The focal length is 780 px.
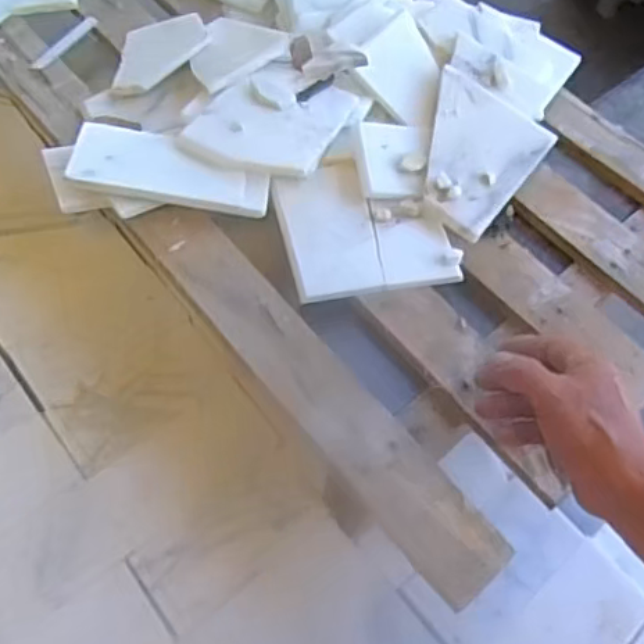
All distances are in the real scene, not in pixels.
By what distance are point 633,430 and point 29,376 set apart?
533 mm

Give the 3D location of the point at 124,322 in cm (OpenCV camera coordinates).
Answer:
(-18.8, -0.1, 76.0)

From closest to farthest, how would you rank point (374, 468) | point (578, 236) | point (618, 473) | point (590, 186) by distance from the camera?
point (618, 473) → point (374, 468) → point (578, 236) → point (590, 186)

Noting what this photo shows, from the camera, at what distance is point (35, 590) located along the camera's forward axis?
0.655 m

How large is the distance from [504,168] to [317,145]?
0.169m

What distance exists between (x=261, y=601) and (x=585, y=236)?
1.372 feet

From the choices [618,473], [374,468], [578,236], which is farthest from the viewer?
[578,236]

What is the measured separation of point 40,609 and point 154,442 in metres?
0.151

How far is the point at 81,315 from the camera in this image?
30.12 inches

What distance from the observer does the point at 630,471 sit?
0.437m

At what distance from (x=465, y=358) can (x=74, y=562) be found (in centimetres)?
35.6

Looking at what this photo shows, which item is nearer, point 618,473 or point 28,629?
point 618,473

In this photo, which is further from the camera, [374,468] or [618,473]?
[374,468]

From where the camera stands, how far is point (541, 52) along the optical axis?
2.539 ft

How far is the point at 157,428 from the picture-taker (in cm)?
71.8

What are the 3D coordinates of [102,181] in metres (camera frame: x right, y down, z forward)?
(-0.176, -0.114, 0.627)

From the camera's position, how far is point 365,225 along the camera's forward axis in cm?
66.7

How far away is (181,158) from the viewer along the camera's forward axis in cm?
66.1

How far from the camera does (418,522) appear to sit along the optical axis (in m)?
0.545

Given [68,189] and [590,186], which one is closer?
[68,189]

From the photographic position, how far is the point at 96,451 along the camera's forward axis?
707 mm

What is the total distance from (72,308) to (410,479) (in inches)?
15.24

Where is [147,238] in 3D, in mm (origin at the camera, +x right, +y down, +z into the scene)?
(-146, -72, 662)
